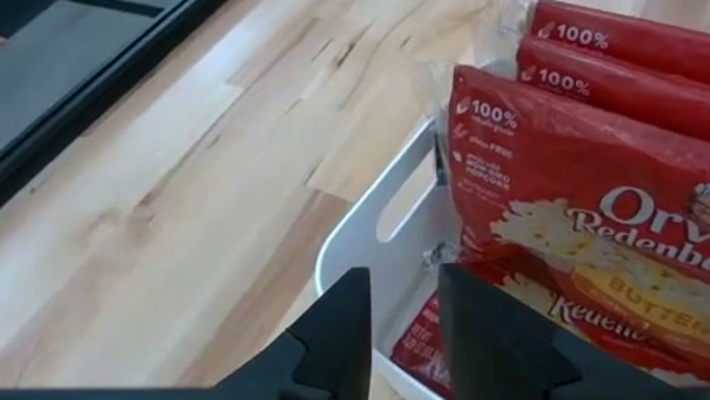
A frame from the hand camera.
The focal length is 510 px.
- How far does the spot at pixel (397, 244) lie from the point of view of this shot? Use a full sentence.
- The estimated depth of the spot at pixel (397, 244) from the camera is 236 mm.
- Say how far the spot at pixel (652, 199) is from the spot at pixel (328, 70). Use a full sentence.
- A straight line from the spot at pixel (652, 199) to the spot at pixel (328, 70) would be 308 mm long.
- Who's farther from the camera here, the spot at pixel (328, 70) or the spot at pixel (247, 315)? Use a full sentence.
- Ranking the spot at pixel (328, 70) and the spot at pixel (247, 315) by depth, the farther comes out as the spot at pixel (328, 70).
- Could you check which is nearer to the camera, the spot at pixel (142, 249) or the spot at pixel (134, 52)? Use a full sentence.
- In this photo, of the spot at pixel (142, 249) and the spot at pixel (134, 52), the one closer to the camera is the spot at pixel (142, 249).
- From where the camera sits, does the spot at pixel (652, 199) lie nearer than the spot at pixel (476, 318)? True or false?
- False
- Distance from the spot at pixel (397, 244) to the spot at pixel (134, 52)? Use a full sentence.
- Measured in 3D, the distance from the spot at pixel (134, 52) to the spot at pixel (397, 244) is 337 mm.
